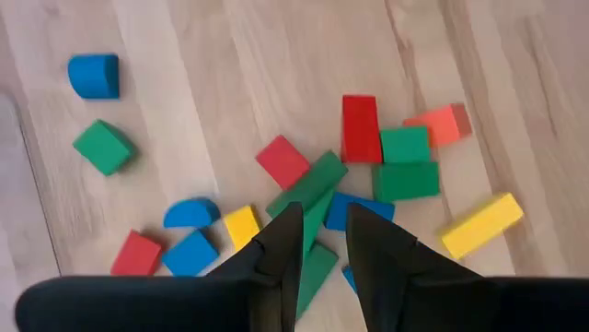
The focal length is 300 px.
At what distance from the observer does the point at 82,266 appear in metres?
0.26

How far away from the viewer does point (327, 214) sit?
24.4 centimetres

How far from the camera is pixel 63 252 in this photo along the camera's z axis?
0.26 m

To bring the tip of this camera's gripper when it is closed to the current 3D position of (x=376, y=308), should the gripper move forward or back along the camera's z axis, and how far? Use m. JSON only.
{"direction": "back", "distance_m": 0.032}

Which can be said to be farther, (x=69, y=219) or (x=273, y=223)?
(x=69, y=219)

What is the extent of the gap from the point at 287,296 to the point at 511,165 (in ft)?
0.92

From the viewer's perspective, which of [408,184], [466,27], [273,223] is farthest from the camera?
[466,27]

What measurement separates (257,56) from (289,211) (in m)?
0.20

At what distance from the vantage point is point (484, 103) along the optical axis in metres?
0.27

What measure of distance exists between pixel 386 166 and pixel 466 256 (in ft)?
0.38

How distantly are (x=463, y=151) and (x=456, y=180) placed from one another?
2.6 centimetres

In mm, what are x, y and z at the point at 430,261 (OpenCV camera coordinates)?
(29, 20, 64)

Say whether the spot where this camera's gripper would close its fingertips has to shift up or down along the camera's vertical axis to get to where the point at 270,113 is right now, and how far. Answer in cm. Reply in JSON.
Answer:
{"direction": "up", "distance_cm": 6.7}

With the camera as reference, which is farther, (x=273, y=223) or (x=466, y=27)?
(x=466, y=27)

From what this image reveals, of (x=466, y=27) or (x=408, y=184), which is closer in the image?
(x=408, y=184)

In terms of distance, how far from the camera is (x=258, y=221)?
0.817ft

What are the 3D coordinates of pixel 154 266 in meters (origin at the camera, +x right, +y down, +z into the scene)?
(-0.117, 0.080, 0.243)

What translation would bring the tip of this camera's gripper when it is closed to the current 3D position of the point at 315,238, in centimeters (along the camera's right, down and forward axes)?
(0.6, 4.2, 15.2)

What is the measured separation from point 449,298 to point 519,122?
0.29 metres

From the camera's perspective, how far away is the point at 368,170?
0.26m

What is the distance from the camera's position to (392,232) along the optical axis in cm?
8.0

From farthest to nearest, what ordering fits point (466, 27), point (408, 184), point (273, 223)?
point (466, 27)
point (408, 184)
point (273, 223)

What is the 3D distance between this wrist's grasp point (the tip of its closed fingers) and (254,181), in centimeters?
15.8

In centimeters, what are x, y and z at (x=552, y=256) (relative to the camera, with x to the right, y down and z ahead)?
(23.2, 8.0, 26.7)

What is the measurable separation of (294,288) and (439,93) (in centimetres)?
24.8

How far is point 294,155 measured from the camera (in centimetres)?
24.1

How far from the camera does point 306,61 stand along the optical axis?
0.26 m
